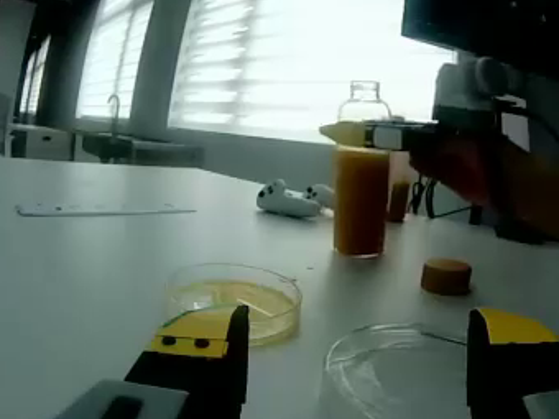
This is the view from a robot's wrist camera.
Farther one, the flat sheet near [106, 211] or the brown bottle cap near [446, 275]?
the flat sheet
how far the flat sheet near [106, 211] from the brown bottle cap near [446, 275]
Roughly is fine.
18in
Depth of the dark monitor near [492, 5] from the viewer? Roughly is fine.
28in
